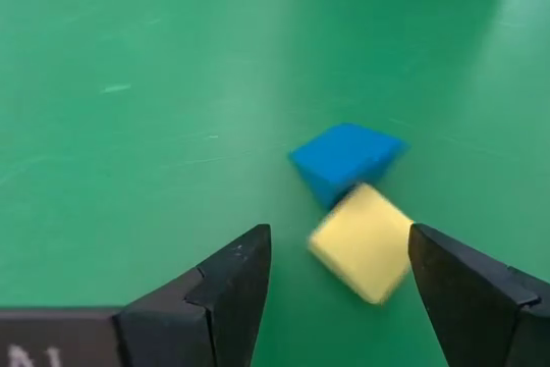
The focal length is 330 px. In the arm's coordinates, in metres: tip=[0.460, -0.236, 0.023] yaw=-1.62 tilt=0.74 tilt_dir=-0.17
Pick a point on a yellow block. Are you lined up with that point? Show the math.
Yellow block: at (363, 243)
Going straight down, the gripper lands at: (339, 245)
Offset right in the picture ≈ 0.008 m
Offset up in the picture ≈ 0.000 m
Picture right, in the arm's axes = (cos(yaw), sin(yaw)) = (cos(-1.62), sin(-1.62)) = (-0.049, -0.999)
Picture up, in the arm's axes = (-sin(yaw), cos(yaw)) = (0.999, -0.049)
Move = offset right · picture right + offset up · picture up = 0.008 · (-0.049, -0.999) + 0.000 · (0.999, -0.049) = (0.000, -0.008) m
Goal = tip + move = (0.460, -0.236) + (0.000, -0.008) = (0.460, -0.244) m
Distance to move = √(0.000² + (-0.008)²) = 0.008 m
Lined up (within 0.02 m)? 0.008 < 0.02, so yes
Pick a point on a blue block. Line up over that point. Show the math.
Blue block: at (343, 160)
Going straight down, the gripper lands at: (339, 245)
Offset right in the picture ≈ 0.002 m
Offset up in the picture ≈ 0.030 m
Picture right, in the arm's axes = (cos(yaw), sin(yaw)) = (cos(-1.62), sin(-1.62)) = (-0.049, -0.999)
Picture up, in the arm's axes = (-sin(yaw), cos(yaw)) = (0.999, -0.049)
Move = offset right · picture right + offset up · picture up = 0.002 · (-0.049, -0.999) + 0.030 · (0.999, -0.049) = (0.030, -0.003) m
Goal = tip + move = (0.460, -0.236) + (0.030, -0.003) = (0.490, -0.239) m
Distance to move = √(0.030² + (-0.003)²) = 0.030 m
Lined up before the move (within 0.02 m)? 0.030 ≥ 0.02, so no
